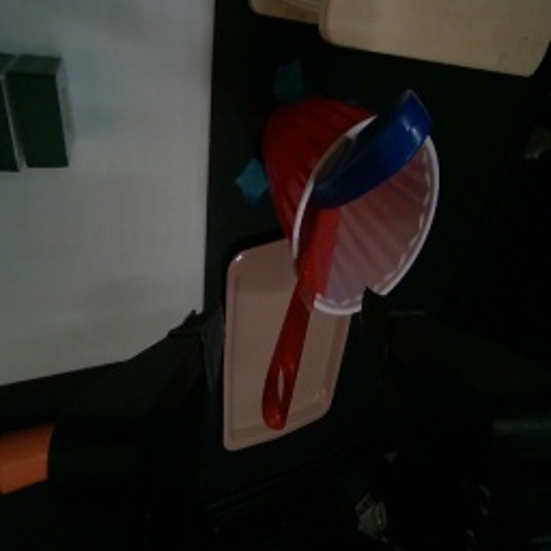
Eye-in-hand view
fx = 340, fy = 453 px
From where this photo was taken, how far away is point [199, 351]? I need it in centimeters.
about 11.1 cm
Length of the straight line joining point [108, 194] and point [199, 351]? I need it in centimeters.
about 18.6 cm
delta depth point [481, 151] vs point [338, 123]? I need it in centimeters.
about 19.4 cm
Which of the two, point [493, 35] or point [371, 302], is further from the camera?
point [493, 35]
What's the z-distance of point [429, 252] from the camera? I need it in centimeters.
about 43.1 cm
